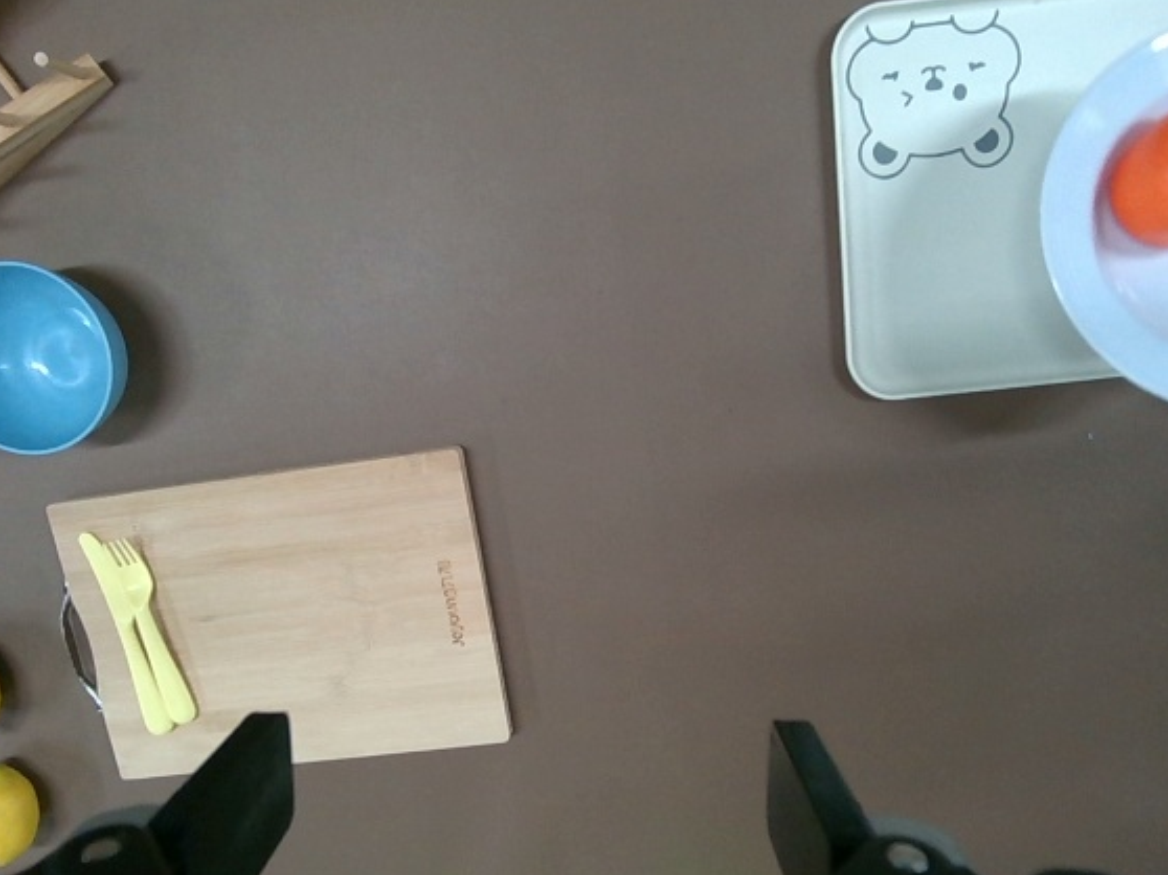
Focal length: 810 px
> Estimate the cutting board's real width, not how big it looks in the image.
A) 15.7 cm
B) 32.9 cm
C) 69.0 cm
B) 32.9 cm
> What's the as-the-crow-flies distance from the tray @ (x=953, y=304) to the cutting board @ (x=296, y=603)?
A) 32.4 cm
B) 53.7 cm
B) 53.7 cm
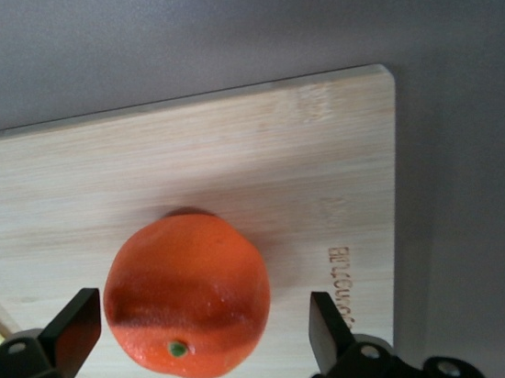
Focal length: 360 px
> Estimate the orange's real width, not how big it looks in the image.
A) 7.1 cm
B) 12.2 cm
A) 7.1 cm
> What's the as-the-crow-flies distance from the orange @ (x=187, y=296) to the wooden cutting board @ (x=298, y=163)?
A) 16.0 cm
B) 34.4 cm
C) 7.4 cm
C) 7.4 cm
